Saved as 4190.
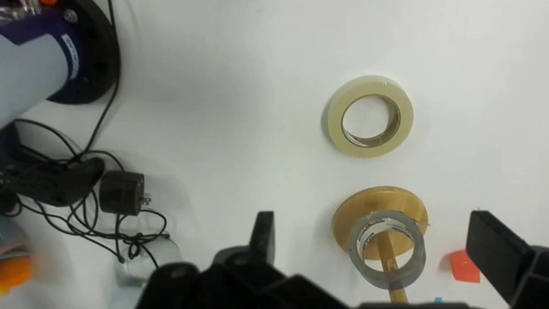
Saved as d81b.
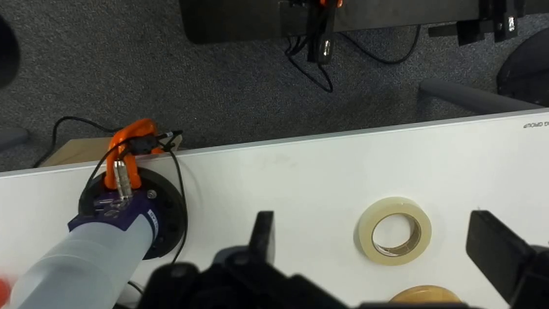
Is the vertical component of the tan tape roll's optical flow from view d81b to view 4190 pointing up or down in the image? Up.
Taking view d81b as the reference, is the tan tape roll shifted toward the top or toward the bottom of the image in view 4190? Toward the top.
